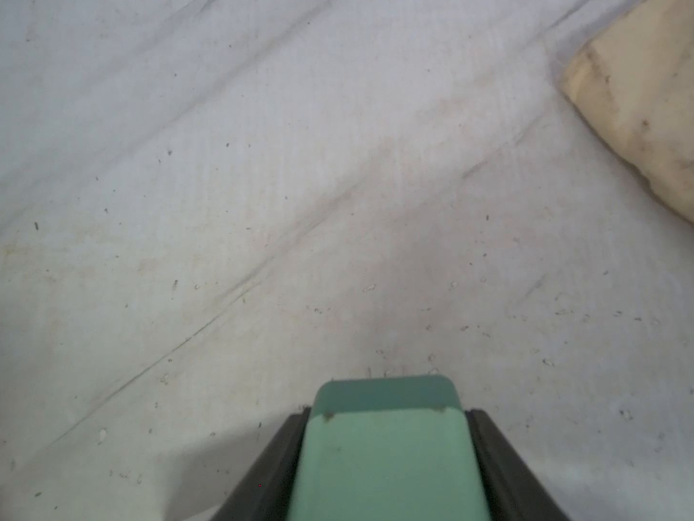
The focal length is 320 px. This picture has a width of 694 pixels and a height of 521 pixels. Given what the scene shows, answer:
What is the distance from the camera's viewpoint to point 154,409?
0.492 feet

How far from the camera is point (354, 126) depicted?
0.504 ft

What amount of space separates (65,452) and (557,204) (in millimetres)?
230

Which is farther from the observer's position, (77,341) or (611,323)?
(77,341)

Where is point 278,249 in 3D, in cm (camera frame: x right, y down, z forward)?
(-3.0, -0.5, 15.0)

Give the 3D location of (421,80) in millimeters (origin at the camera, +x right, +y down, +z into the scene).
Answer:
(37, -82, 150)

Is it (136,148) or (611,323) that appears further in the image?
(136,148)

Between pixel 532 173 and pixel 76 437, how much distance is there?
0.223 m

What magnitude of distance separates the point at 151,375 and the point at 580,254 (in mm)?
188

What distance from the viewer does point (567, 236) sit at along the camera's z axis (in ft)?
0.407

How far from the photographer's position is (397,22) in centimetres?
15.9

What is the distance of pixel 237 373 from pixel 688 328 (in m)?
0.179

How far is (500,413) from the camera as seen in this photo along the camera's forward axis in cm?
12.0

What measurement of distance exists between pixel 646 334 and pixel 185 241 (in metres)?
0.199

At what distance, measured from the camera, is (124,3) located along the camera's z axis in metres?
0.204

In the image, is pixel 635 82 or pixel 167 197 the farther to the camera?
pixel 167 197

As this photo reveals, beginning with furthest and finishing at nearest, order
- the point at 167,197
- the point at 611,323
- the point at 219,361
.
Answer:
the point at 167,197 > the point at 219,361 > the point at 611,323

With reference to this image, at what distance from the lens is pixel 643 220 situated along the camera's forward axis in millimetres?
118

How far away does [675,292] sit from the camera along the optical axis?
11.1 cm

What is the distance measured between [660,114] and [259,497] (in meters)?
0.181

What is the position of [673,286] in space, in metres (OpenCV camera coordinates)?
(0.127, 0.009, 0.112)

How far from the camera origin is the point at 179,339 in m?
0.153

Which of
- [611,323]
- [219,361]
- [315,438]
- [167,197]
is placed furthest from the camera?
[167,197]
